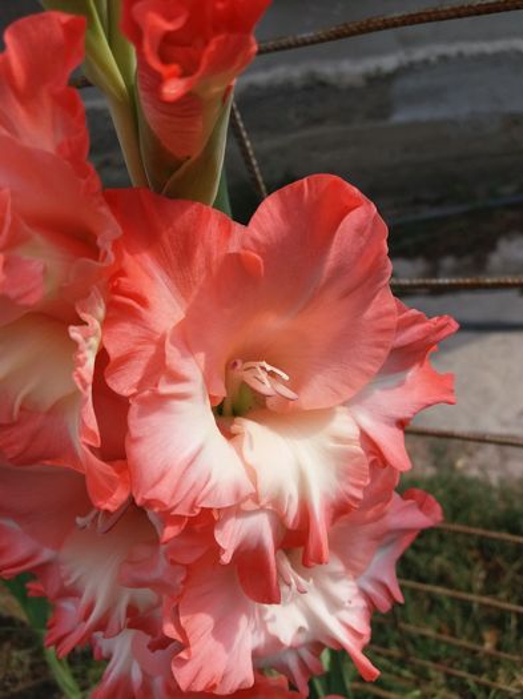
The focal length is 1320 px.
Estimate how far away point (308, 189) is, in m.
0.39
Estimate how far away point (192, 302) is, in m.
0.39
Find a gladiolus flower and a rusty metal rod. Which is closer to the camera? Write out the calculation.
Gladiolus flower: at (265, 360), depth ≈ 43.6 cm
Rusty metal rod: at (445, 670), depth ≈ 77.8 cm
Comparison: 43.6 < 77.8
Closer to the camera: gladiolus flower
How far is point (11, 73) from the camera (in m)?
0.36
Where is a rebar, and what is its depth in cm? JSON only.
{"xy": [462, 595], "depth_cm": 74.0}
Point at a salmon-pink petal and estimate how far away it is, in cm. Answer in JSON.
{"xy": [301, 294], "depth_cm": 40.7}
